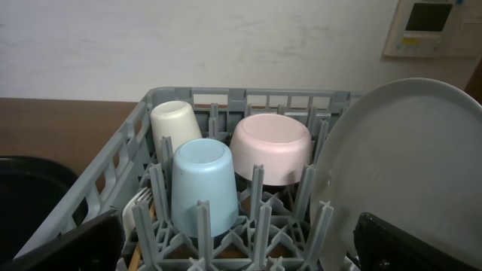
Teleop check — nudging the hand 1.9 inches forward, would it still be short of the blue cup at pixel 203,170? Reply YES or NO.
YES

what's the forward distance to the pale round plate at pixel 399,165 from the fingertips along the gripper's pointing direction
About 4.1 inches along the axis.

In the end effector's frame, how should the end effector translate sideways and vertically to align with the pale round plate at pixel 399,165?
Move 5.3 inches to the right and 1.5 inches down.

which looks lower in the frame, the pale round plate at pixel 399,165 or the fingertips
In the frame, the fingertips appear lower than the pale round plate at pixel 399,165.

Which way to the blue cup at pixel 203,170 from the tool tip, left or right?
Left, judging by the image.

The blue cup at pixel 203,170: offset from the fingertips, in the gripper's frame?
The TCP reaches the blue cup at pixel 203,170 after a tool-frame translation of 1.3 inches to the left, 1.9 inches down and 4.5 inches forward.

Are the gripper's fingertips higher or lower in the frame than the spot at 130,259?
In the frame, the gripper's fingertips appear higher than the spot at 130,259.

